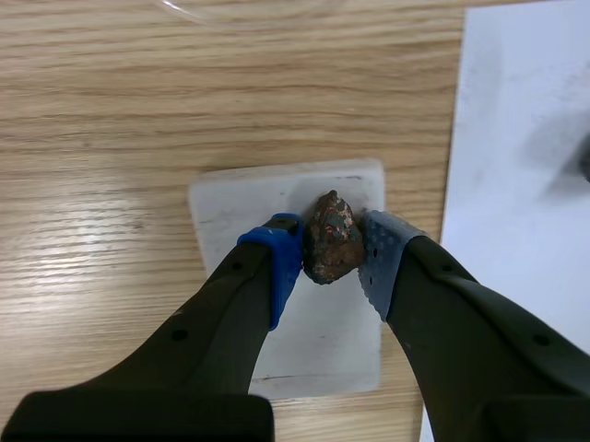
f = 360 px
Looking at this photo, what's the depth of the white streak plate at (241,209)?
~10.9 centimeters

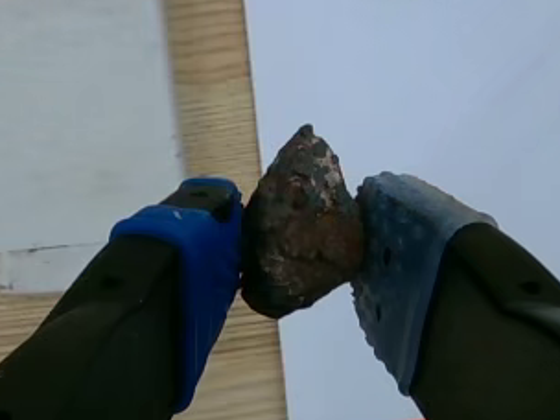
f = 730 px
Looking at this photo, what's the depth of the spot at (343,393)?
~23.7 centimeters

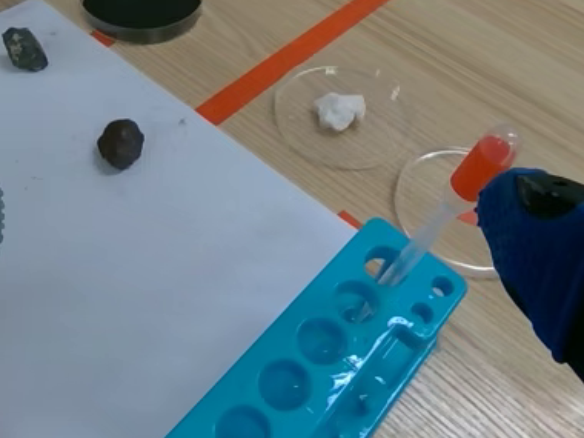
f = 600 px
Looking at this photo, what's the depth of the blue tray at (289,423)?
~21.1 centimeters

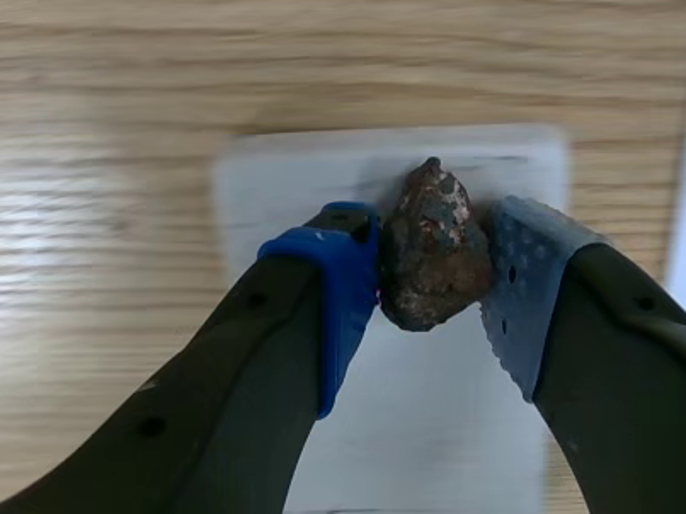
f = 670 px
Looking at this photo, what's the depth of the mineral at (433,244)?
~11.8 centimeters

